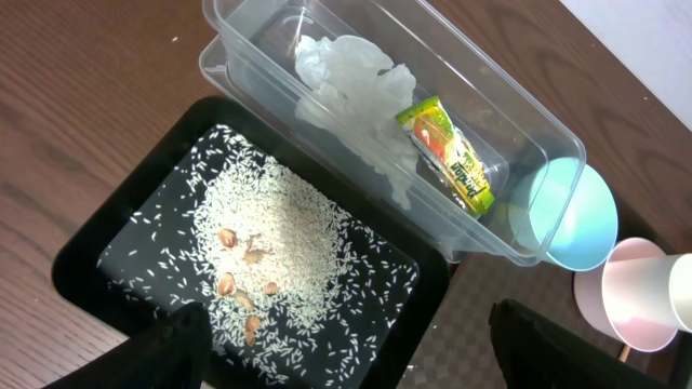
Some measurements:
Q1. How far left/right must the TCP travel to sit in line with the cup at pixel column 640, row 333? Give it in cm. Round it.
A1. Something like 32 cm to the right.

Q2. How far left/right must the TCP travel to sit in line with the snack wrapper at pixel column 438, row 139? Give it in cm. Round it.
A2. Something like 9 cm to the right.

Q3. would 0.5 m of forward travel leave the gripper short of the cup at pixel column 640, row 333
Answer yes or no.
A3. no

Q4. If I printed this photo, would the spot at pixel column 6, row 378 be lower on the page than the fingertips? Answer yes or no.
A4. Yes.

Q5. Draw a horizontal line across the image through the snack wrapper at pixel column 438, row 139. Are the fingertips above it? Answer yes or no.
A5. No.

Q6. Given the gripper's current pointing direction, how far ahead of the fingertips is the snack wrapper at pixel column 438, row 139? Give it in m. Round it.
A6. 0.28 m.

